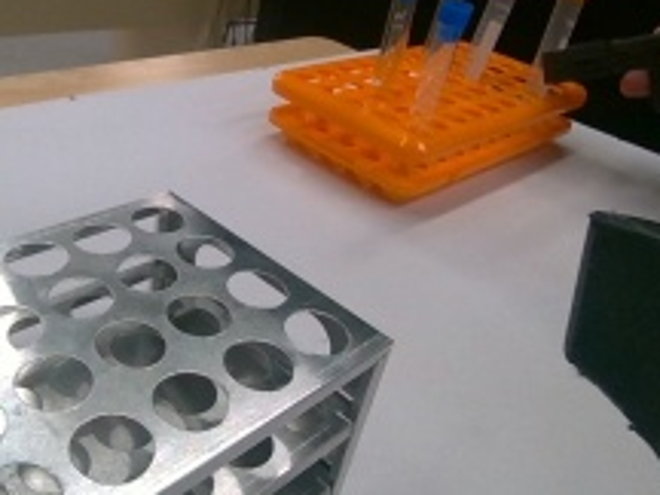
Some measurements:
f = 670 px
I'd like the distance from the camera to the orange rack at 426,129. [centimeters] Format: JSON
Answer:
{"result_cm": 41.5}
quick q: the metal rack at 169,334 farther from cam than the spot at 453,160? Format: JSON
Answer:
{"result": false}
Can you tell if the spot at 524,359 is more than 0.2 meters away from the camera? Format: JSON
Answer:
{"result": true}
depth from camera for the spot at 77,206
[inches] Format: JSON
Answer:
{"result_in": 13.7}
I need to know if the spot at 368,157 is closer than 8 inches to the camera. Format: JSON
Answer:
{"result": false}
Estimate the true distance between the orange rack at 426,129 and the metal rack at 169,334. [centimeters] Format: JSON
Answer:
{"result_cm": 27.8}
